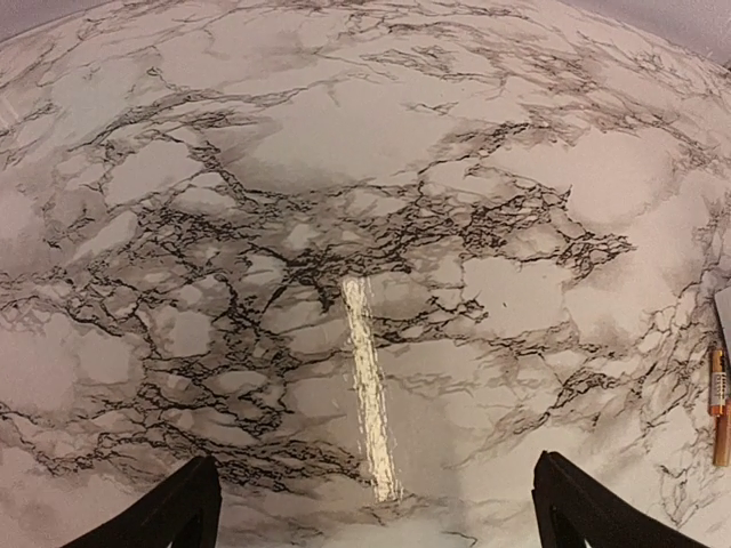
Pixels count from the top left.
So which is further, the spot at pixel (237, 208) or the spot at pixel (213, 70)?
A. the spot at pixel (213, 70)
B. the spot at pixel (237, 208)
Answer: A
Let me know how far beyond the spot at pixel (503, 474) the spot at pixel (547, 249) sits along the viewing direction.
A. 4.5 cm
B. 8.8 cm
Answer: A
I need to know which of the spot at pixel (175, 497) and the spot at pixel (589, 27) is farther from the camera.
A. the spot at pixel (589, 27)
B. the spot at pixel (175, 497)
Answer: A
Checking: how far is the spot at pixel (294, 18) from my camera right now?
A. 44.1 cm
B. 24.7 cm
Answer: B
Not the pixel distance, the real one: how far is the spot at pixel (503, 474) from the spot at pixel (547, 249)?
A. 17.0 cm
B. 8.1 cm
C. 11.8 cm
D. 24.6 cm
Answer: C
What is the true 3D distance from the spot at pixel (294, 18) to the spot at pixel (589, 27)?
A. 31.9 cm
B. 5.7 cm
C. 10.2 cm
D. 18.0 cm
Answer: A
